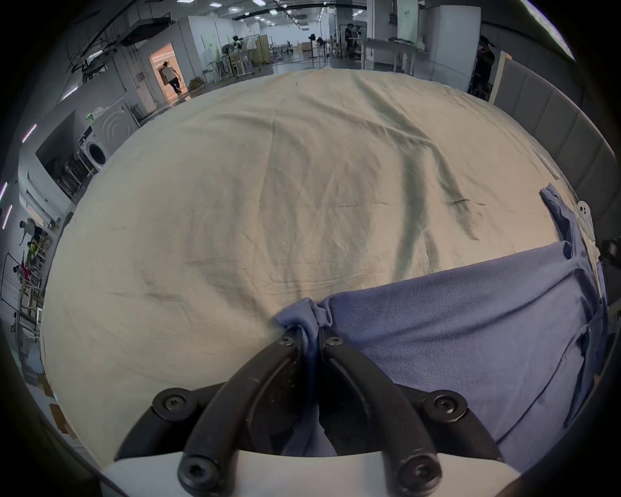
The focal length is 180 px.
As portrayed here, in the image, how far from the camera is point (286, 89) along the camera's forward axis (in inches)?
12.86

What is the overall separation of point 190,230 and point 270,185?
86 millimetres

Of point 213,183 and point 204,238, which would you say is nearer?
point 204,238

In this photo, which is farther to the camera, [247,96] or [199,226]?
[247,96]

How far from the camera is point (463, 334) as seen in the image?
0.11 meters

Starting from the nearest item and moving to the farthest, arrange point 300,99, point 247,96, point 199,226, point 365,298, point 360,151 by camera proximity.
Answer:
point 365,298 → point 199,226 → point 360,151 → point 300,99 → point 247,96

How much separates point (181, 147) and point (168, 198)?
142mm

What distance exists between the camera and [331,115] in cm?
22.2

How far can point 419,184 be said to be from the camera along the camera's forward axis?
0.15 m

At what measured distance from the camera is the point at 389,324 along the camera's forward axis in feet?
0.38

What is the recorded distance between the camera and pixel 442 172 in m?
0.16

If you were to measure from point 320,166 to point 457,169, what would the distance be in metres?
0.17

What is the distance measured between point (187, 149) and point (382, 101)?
35.7 centimetres

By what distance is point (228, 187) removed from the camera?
0.16 metres

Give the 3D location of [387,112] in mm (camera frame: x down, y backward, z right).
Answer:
(-224, -229, 125)

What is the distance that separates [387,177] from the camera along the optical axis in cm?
16.0

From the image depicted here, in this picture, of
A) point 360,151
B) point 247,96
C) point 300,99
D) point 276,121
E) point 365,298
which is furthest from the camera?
point 247,96

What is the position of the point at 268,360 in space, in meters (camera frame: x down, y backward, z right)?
(0.049, -0.070, -0.018)

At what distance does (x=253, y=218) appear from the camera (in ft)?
0.49

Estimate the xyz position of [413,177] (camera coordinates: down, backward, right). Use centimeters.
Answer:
(-7.2, -15.8, 10.3)

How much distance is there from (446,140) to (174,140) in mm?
481

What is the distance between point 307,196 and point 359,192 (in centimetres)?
4.7
